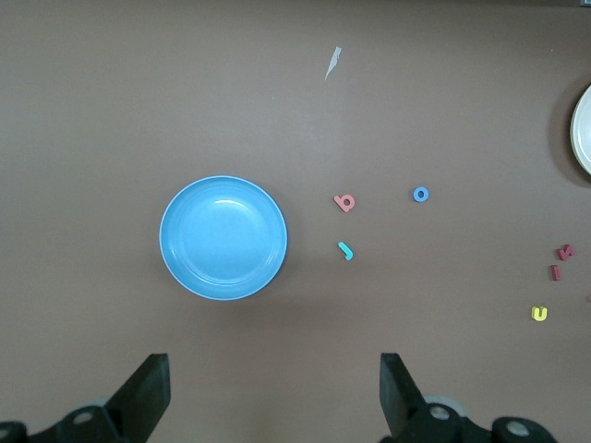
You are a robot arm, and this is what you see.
Distance from the fingertips to the blue plate @ (223, 226): four hundred thirty-five millimetres.
